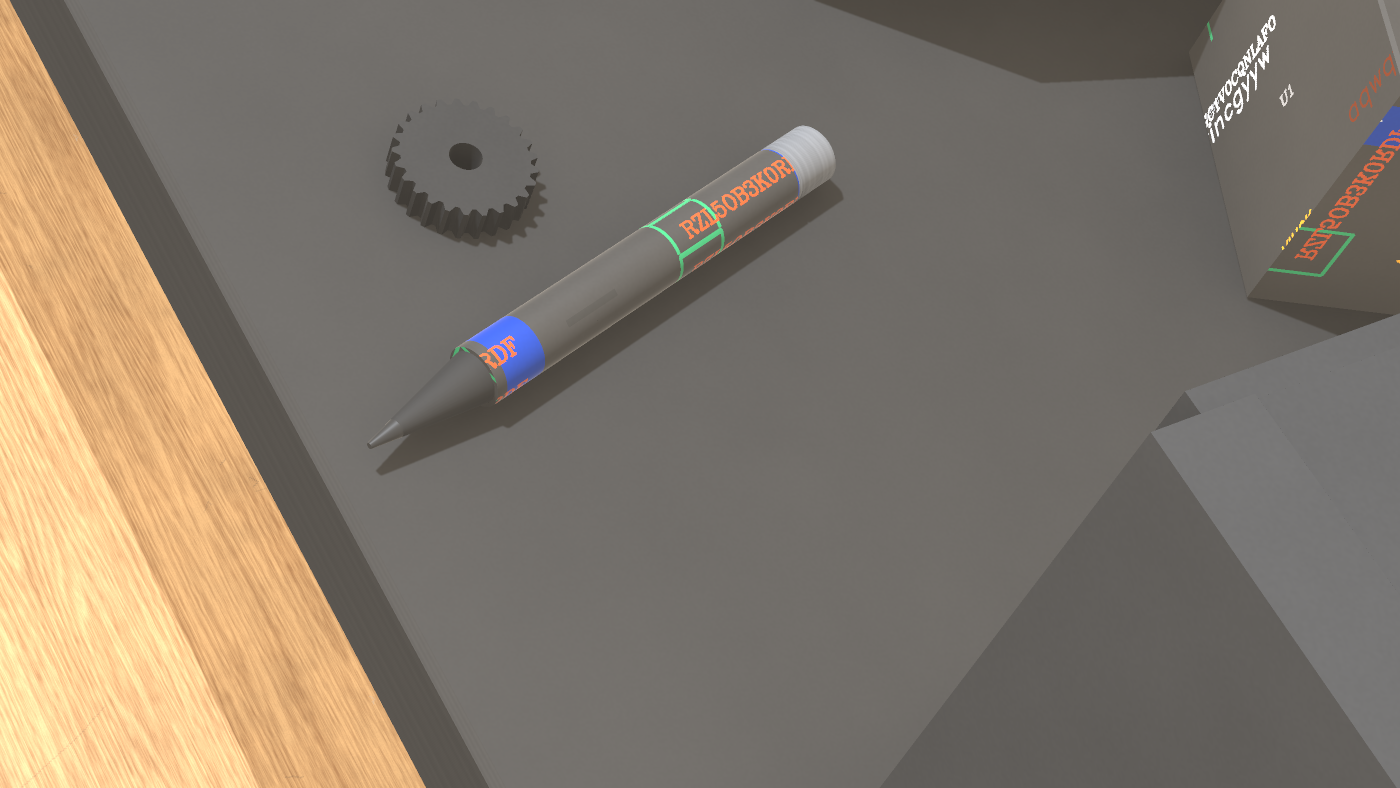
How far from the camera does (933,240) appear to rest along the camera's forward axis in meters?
0.56

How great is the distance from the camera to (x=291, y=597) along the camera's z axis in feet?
4.10

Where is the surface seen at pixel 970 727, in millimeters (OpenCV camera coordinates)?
(36, 44, 343)

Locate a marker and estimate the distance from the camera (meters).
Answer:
(617, 282), 0.512 meters

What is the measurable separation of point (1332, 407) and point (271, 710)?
0.96 m

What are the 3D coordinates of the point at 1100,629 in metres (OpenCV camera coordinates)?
(0.048, 0.028, 0.313)

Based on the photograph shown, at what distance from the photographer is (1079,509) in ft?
1.74

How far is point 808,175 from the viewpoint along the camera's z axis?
54.6 cm

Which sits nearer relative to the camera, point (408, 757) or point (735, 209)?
point (735, 209)

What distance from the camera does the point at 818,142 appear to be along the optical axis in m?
0.55

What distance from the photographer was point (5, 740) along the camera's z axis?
116.7 centimetres

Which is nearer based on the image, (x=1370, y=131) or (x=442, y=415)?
(x=442, y=415)

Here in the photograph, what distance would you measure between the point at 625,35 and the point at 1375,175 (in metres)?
0.16

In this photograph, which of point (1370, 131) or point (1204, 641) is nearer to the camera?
point (1204, 641)

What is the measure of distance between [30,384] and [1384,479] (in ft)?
3.46

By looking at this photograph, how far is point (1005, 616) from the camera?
0.51 metres

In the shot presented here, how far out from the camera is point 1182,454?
29.4 cm

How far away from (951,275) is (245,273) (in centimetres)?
15.1
